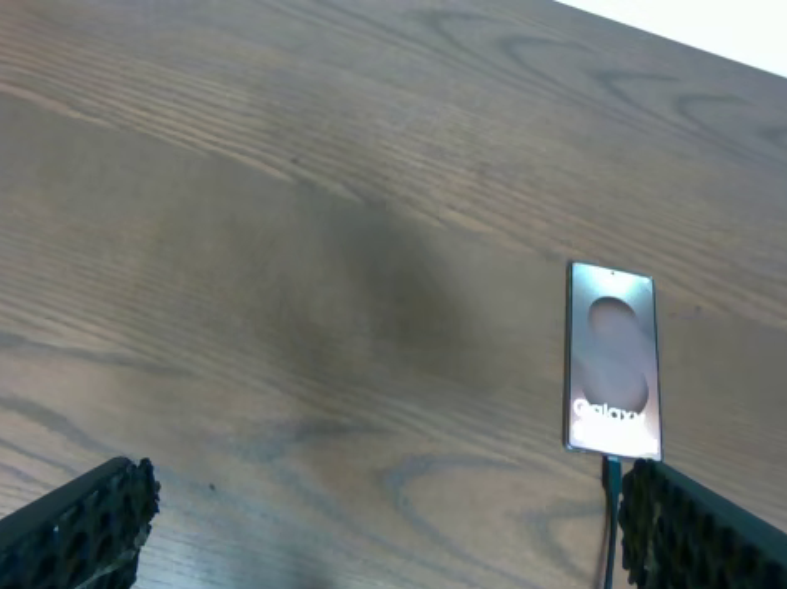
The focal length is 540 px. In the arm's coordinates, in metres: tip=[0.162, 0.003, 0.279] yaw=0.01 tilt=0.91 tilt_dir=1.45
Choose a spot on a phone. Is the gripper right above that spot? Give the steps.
Phone: at (614, 356)
Going straight down, the gripper lands at: (309, 535)
Error right in the picture ~ 0.236 m
Error up in the picture ~ 0.137 m
Picture right, in the arm's axes = (cos(yaw), sin(yaw)) = (cos(0.01), sin(0.01)) = (1.000, 0.010)
Picture up, in the arm's axes = (-sin(yaw), cos(yaw)) = (-0.010, 1.000)
Move = error right * picture right + error up * picture up = 0.236 * (1.000, 0.010) + 0.137 * (-0.010, 1.000) = (0.235, 0.139) m
Goal = tip + move = (0.162, 0.003) + (0.235, 0.139) = (0.397, 0.142) m
Length of the move = sqrt(0.235**2 + 0.139**2) = 0.273 m
Lined up (within 0.02 m)? 0.273 >= 0.02, so no
